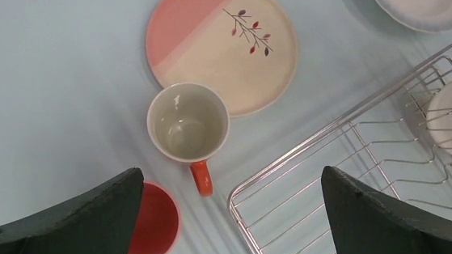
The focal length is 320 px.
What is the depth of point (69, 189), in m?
0.375
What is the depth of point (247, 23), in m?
0.451
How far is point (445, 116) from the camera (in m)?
0.422
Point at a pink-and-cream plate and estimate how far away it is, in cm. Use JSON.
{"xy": [220, 35], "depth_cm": 44.1}
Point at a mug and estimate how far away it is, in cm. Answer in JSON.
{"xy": [187, 116], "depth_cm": 40.1}
